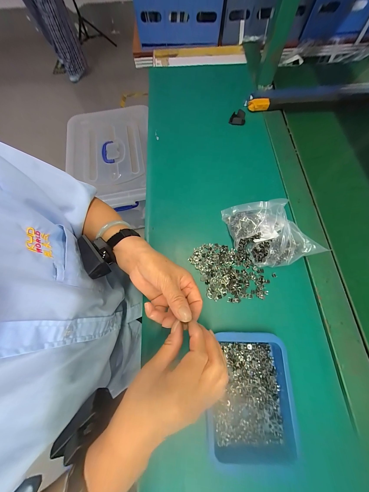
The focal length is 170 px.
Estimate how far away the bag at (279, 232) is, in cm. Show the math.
Edge pixels: (221, 211), (327, 250)
Actual span: about 19.8 cm
Span in pixels = sqrt((327 - 221)^2 + (250 - 211)^2) = 113 px
Depth = focal length * actual span / span in pixels = 170 * 19.8 / 113 = 29.8 cm
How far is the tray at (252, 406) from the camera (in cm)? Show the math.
Edge pixels: (252, 332), (252, 464)
Actual span: about 18.9 cm
Span in pixels = 464 - 332 = 132 px
Depth = focal length * actual span / span in pixels = 170 * 18.9 / 132 = 24.3 cm
